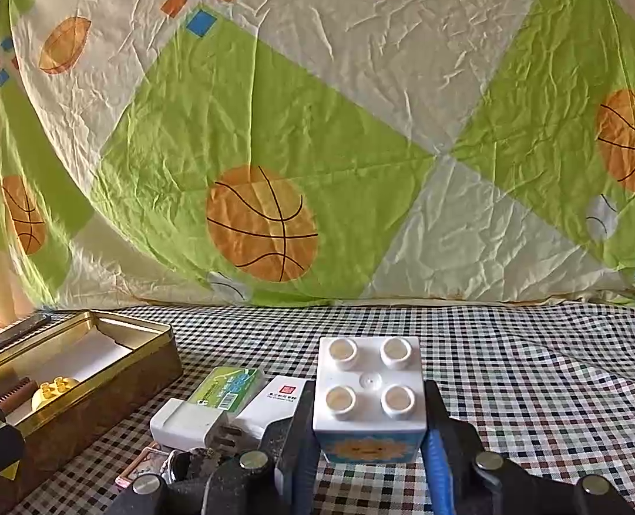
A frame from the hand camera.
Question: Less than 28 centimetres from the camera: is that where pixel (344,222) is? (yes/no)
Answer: no

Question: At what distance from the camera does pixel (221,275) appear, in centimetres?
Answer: 51.4 centimetres

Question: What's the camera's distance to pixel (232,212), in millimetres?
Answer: 480 millimetres

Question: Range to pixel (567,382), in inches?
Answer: 10.5 inches

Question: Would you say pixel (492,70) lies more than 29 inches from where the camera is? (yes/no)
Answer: no

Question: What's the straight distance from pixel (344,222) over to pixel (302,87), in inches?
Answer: 7.4 inches

